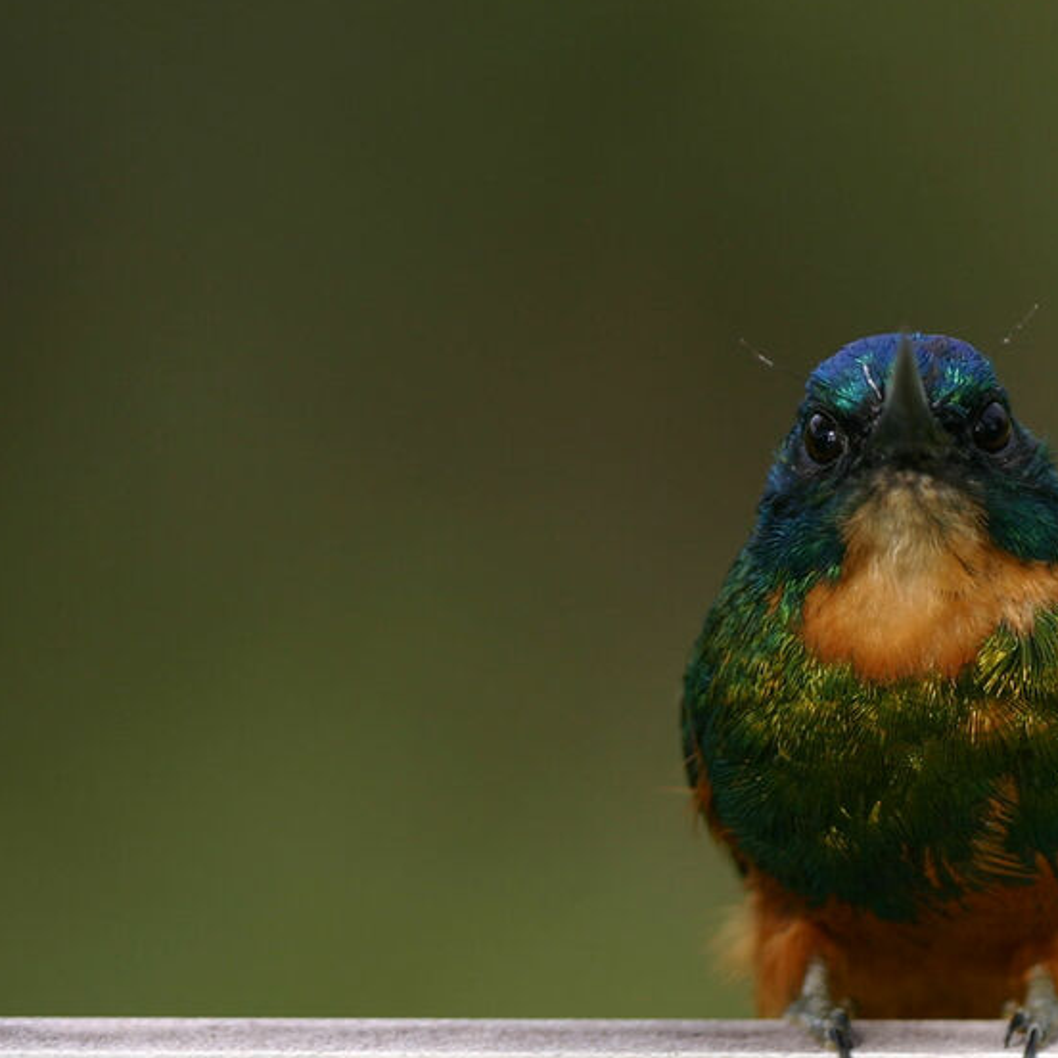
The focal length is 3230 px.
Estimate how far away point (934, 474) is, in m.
0.326
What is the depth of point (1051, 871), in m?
0.331
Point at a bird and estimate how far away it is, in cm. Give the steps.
Position in the image: (928, 715)
Edges: (899, 332), (951, 1016)
Size in pixels = sqrt((951 - 899)**2 + (1016 - 332)**2) = 686 px
Real size ~ 7.0 cm
Depth = focal length * real size / size in pixels = 3230 * 7.0 / 686 = 33.0 cm
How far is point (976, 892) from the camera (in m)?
0.331
